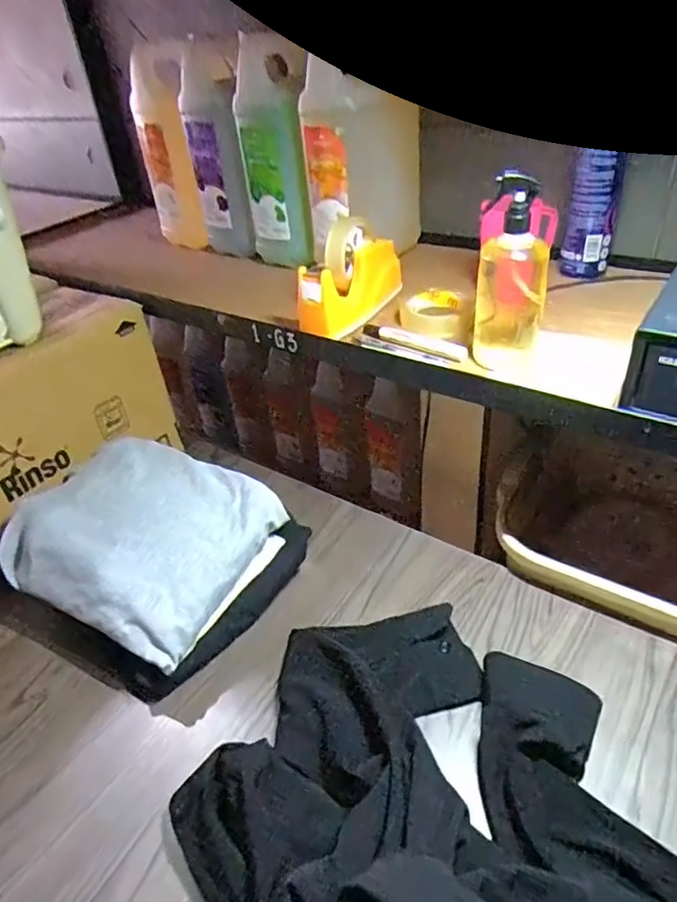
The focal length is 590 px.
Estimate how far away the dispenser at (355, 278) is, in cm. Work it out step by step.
Opposite edges: (344, 216), (344, 338)
Physical size ≈ 16.2 cm
Apparent size = 338 - 216 = 122 px
Distance = focal length × physical size / apparent size = 590 × 16.2 / 122 = 78.3 cm
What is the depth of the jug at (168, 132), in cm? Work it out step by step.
Opposite edges: (151, 44), (179, 246)
Physical size ≈ 35.4 cm
Apparent size = √((179 - 151)² + (246 - 44)²) = 204 px
Distance = focal length × physical size / apparent size = 590 × 35.4 / 204 = 102.4 cm
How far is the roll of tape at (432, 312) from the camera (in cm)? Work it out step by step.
Opposite edges: (398, 315), (467, 315)
Physical size ≈ 9.3 cm
Apparent size = 467 - 398 = 69 px
Distance = focal length × physical size / apparent size = 590 × 9.3 / 69 = 79.5 cm
